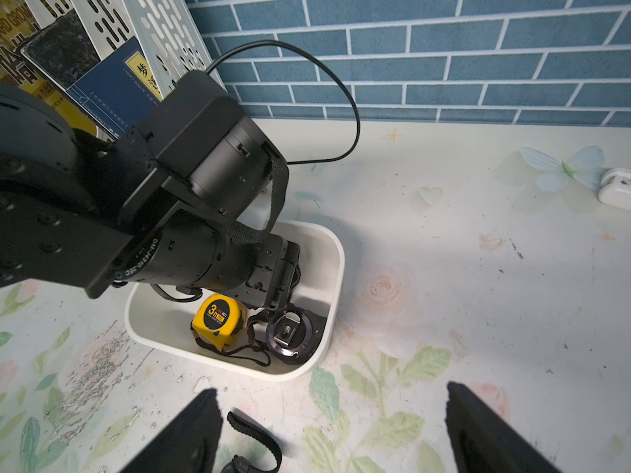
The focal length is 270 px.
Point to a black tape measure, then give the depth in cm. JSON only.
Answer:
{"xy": [294, 333], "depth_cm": 28.9}

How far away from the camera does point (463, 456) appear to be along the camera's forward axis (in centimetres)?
7.7

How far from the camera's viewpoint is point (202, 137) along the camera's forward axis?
0.142 meters

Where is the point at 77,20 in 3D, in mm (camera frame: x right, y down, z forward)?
(-329, -280, 393)

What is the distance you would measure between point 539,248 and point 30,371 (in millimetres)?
693

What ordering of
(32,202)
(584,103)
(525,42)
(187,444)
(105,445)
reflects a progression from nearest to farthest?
(187,444) → (32,202) → (105,445) → (525,42) → (584,103)

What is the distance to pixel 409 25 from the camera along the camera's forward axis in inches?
15.73

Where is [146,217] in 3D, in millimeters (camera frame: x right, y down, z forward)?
(-90, -9, 146)

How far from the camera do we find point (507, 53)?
38.0 centimetres

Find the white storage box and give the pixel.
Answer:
(337, 262)

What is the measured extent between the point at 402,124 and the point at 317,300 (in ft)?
1.112

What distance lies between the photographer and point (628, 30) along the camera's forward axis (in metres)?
0.320

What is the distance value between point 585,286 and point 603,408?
0.119 metres

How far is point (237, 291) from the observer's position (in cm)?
26.1

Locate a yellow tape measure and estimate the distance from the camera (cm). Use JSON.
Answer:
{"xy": [218, 319], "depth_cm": 32.5}

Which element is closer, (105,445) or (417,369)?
(417,369)

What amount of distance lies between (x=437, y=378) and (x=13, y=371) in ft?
1.837

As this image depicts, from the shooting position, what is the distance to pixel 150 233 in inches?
5.82

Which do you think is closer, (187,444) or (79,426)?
(187,444)

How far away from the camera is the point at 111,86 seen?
0.395 meters
